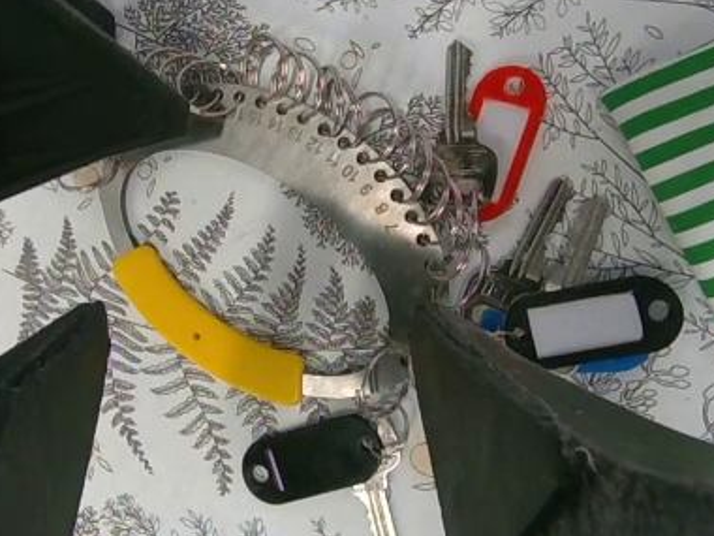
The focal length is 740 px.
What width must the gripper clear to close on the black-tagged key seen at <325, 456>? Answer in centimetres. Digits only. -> 2
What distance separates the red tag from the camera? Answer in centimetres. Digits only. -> 22
